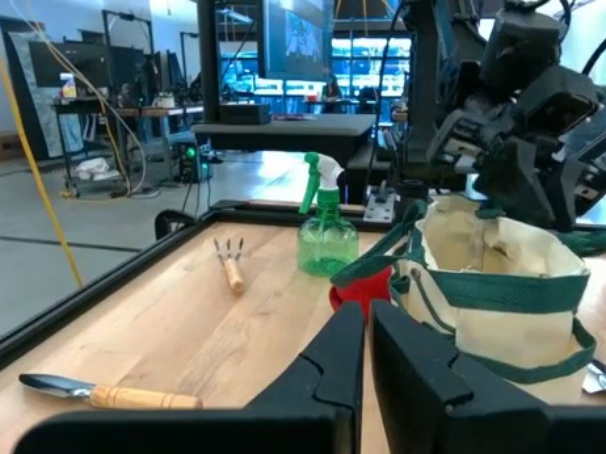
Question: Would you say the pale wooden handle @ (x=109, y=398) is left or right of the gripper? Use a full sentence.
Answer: Compared with the jaws, the pale wooden handle @ (x=109, y=398) is off to the left.

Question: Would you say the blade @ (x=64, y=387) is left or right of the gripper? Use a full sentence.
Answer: Compared with the jaws, the blade @ (x=64, y=387) is off to the left.

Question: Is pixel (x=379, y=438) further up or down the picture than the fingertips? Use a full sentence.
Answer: In the picture, pixel (x=379, y=438) appears further down.

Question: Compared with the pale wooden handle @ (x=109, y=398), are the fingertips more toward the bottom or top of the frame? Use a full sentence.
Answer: The fingertips are nearer the top of the frame than the pale wooden handle @ (x=109, y=398).

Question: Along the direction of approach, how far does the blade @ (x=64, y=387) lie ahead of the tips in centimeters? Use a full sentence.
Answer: The gripper's remaining advance to be level with the blade @ (x=64, y=387) is 18.8 cm.

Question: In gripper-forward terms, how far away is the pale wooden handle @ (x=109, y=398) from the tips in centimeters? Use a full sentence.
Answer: The approach depth from the fingertips to the pale wooden handle @ (x=109, y=398) is about 17.4 cm.

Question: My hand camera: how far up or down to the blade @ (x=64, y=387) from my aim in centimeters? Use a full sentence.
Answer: The vertical component of the blade @ (x=64, y=387)'s offset from the gripper axis, in the wrist image, is 17.8 cm down.

